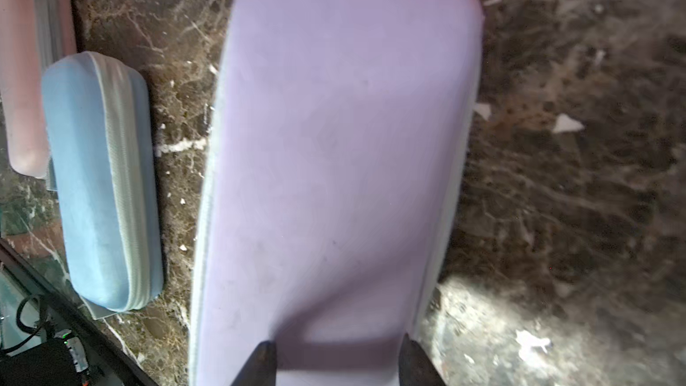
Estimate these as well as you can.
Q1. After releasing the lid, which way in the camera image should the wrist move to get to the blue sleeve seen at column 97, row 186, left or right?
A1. Left.

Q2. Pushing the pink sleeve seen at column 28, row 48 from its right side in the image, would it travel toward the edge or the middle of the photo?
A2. The edge.

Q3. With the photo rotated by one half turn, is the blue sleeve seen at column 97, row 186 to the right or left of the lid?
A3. Right.

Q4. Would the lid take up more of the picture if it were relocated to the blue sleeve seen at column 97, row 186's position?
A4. No.

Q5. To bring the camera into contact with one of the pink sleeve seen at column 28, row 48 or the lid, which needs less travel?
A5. The lid.

